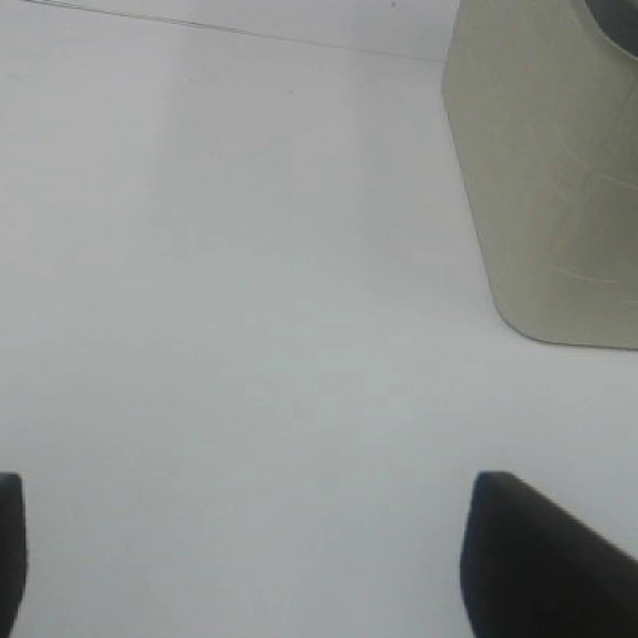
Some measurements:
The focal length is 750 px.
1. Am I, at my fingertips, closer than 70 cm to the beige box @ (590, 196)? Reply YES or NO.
YES
